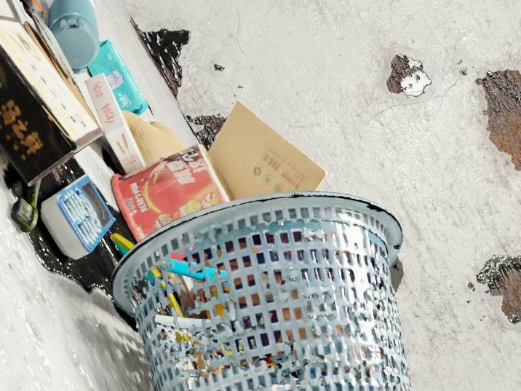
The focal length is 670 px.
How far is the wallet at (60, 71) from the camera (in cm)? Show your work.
Edges: (24, 22), (95, 118)
Real span parallel to the image plane ≈ 13.0 cm
Span in the image = sqrt((95 - 24)^2 + (118 - 22)^2) = 119 px
Distance from the camera = focal length * real span / span in the image = 670 * 13.0 / 119 = 73.2 cm
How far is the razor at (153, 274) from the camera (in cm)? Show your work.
Edges: (111, 233), (183, 317)
Real span parallel to the image plane ≈ 10.3 cm
Span in the image = sqrt((183 - 111)^2 + (317 - 233)^2) = 111 px
Distance from the camera = focal length * real span / span in the image = 670 * 10.3 / 111 = 62.2 cm
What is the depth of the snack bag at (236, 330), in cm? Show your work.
Edges: (237, 276), (237, 367)
Real span parallel to the image plane ≈ 10.7 cm
Span in the image = 367 - 276 = 91 px
Distance from the camera = focal length * real span / span in the image = 670 * 10.7 / 91 = 78.8 cm
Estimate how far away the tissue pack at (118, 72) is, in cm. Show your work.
Edges: (100, 44), (144, 111)
Real span parallel to the image plane ≈ 12.4 cm
Span in the image = sqrt((144 - 100)^2 + (111 - 44)^2) = 80 px
Distance from the camera = focal length * real span / span in the image = 670 * 12.4 / 80 = 103.8 cm
